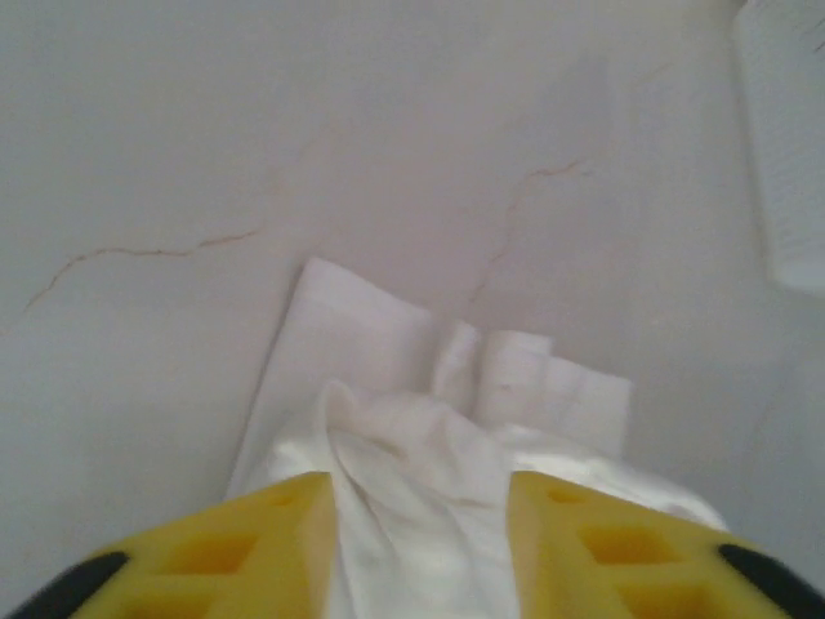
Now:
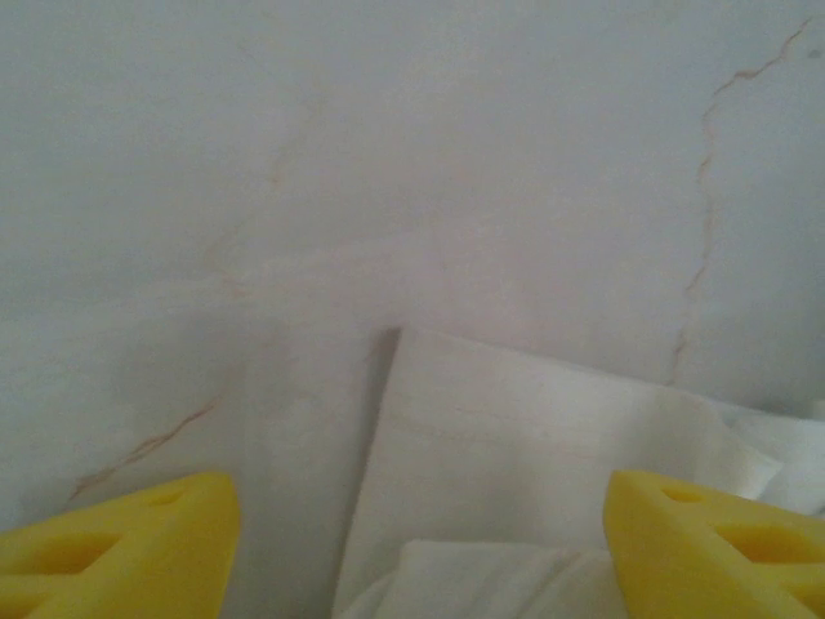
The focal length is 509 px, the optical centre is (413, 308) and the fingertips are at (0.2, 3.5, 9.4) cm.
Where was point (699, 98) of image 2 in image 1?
[515, 176]
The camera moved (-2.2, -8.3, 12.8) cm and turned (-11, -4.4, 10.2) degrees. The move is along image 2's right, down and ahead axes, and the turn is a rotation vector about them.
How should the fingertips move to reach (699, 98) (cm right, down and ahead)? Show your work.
Match in image 1: (515, 176)
Lens distortion: small
With the camera's turn undone = (515, 176) rotated by (11, 4.4, -10.2) degrees = (529, 40)
Shift in x = 529 - 699 = -170 px
Pixels from centre = 529 - 413 = 116 px
Depth = (focal length * move right - pixels from centre * move ahead) / shift = (509 * (-2.2) - 116 * 12.8) / (-170) = (-1119.8 - 1484.8) / (-170) = -2604.6 / (-170) = 15.3 cm
Right of the camera = (x - centre x) * depth / focal length = (699 - 413) * 15.3 / 509 = 8.6 cm
Down from the camera = (y - centre y) * depth / focal length = (98 - 308) * 15.3 / 509 = -6.3 cm
From the fingertips = (right, down, depth) - fingertips = (8.6, -6.3, 15.3) - (0.2, 3.5, 9.4) = (8.4, -9.8, 5.9) cm
Would closing now pinch that exact spot? no
